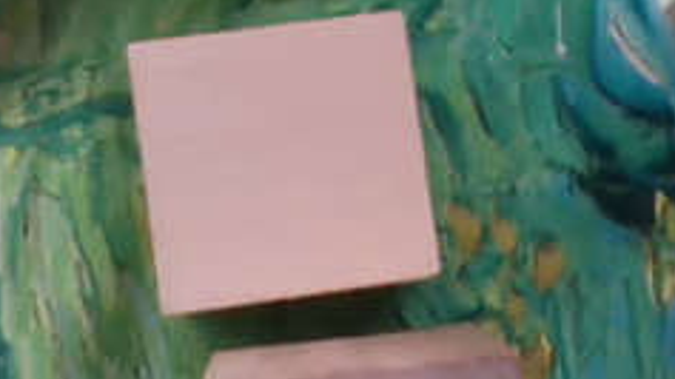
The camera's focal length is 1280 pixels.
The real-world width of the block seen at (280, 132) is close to six centimetres.
